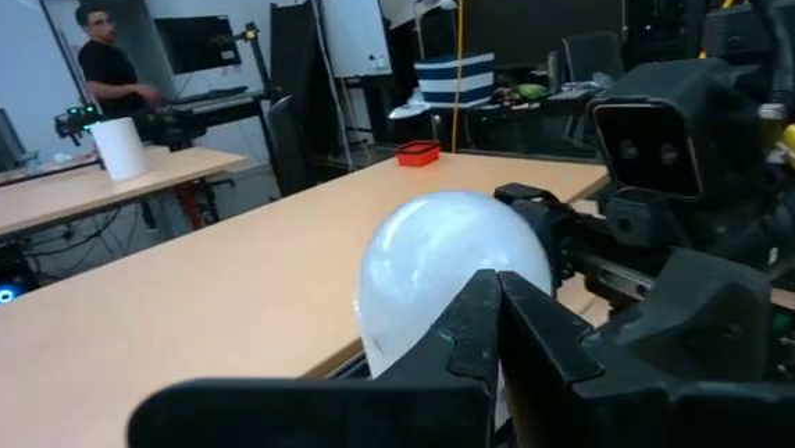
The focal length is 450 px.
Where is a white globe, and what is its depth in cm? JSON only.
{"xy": [453, 234], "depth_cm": 12.3}
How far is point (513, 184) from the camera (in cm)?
25.8
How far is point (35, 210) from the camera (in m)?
1.615
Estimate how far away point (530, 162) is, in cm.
121.0
